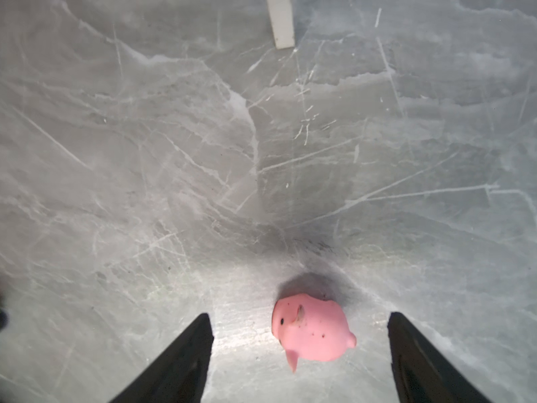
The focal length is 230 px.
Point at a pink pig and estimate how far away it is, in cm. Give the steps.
Pixel: (311, 330)
Edges: (280, 342), (343, 311)
Apparent span = sqrt((343 - 280)**2 + (342 - 311)**2) = 70 px
True span ~ 3.9 cm
Distance from the camera = focal length * true span / apparent span = 230 * 3.9 / 70 = 12.8 cm
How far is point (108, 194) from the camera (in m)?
0.152
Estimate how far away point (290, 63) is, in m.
0.149
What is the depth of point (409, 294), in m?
0.149
